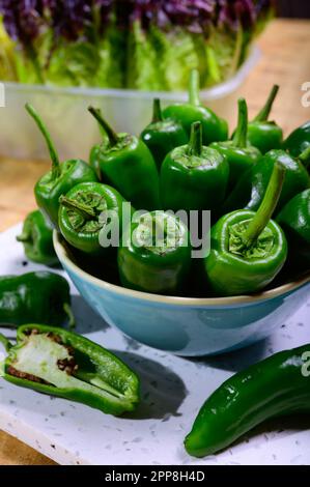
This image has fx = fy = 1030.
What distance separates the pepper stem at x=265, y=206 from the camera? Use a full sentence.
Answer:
The camera sees the pepper stem at x=265, y=206 at a depth of 41 centimeters.
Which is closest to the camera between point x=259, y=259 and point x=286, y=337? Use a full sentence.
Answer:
Between point x=259, y=259 and point x=286, y=337, the one that comes first in depth is point x=259, y=259.
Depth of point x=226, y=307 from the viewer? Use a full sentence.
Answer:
The camera is separated from point x=226, y=307 by 43 centimeters.
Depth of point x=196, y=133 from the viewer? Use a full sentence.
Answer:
Along the camera's viewing axis, point x=196, y=133 is 44 centimeters out.
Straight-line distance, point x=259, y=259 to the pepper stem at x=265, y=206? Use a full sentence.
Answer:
The estimated distance from the pepper stem at x=265, y=206 to point x=259, y=259 is 2 centimeters.
